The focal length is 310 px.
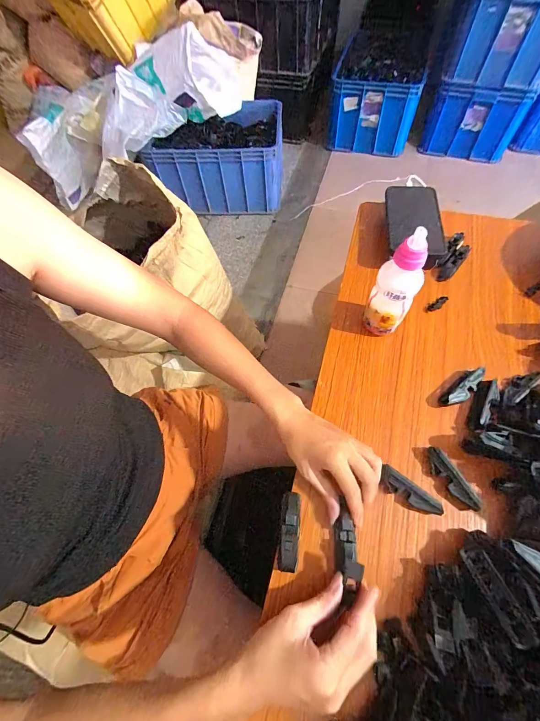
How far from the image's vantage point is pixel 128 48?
59.86 inches

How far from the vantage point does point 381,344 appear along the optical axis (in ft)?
1.461

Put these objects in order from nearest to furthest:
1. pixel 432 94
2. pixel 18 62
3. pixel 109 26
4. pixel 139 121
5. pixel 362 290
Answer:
pixel 362 290 < pixel 139 121 < pixel 109 26 < pixel 432 94 < pixel 18 62

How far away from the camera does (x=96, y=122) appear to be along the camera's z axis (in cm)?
148.6

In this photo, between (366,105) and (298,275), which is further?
(366,105)

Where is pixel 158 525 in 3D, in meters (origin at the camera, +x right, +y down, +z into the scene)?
(-0.165, 0.242, 0.462)

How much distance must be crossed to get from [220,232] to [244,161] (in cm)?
32.7

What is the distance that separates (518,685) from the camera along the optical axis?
0.801 ft

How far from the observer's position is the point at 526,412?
363 millimetres

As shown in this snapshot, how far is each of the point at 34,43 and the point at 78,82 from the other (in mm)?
344

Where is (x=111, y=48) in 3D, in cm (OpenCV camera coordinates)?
(-76.1, -149.9, 151.3)

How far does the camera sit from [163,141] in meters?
1.468

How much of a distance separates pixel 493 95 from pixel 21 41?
255.3 cm

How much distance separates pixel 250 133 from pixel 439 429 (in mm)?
1826

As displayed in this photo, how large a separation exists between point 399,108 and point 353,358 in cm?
180.4

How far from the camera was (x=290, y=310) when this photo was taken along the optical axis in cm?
130.3

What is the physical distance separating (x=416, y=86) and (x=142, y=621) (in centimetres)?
217.4

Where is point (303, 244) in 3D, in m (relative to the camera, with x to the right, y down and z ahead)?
(0.163, -0.568, 1.539)

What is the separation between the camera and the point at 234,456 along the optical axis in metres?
0.589

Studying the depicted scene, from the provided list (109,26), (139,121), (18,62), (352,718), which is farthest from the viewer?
(18,62)

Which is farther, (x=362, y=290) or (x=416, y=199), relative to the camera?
(x=416, y=199)

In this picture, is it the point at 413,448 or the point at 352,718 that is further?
the point at 413,448

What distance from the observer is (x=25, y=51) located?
179.7 cm
